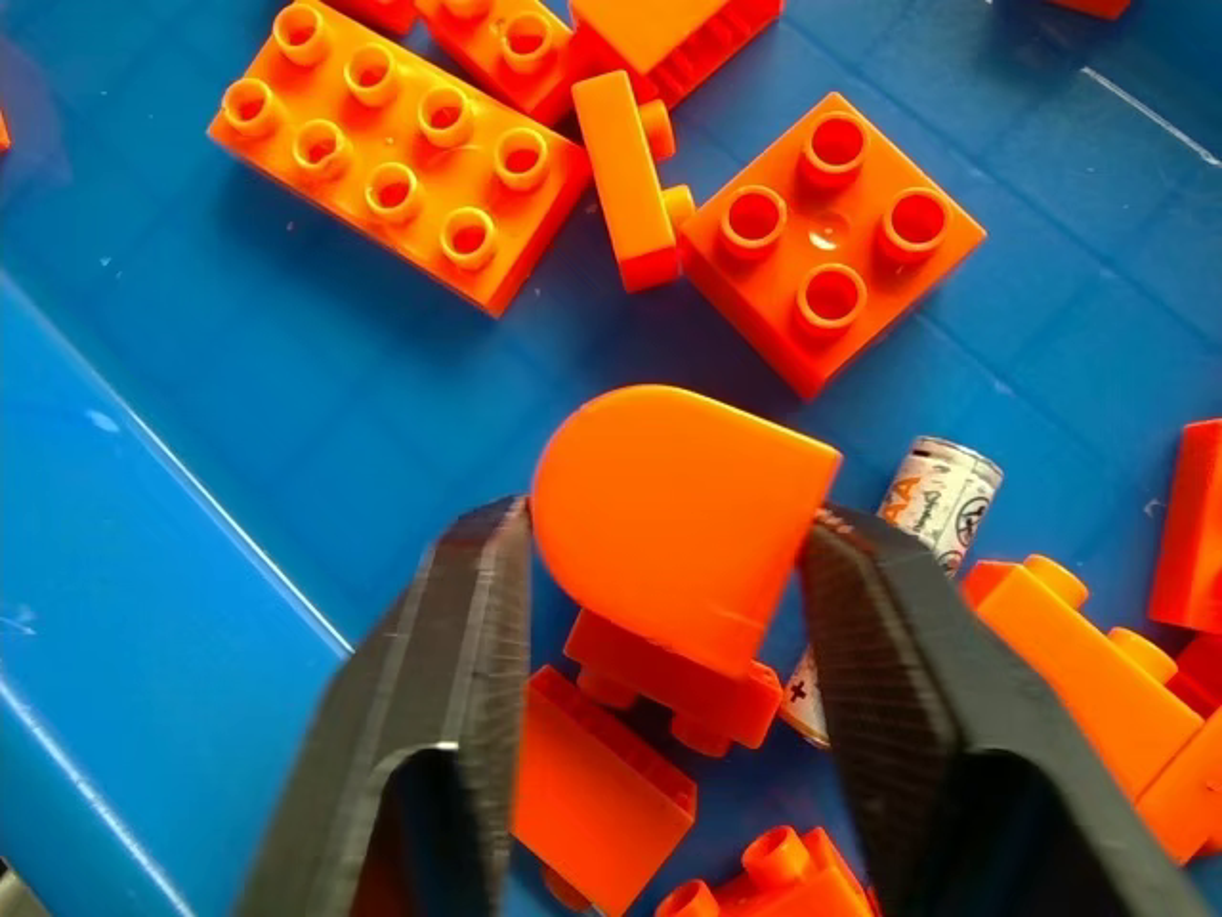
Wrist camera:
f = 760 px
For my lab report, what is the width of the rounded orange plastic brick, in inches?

Roughly 1.3in

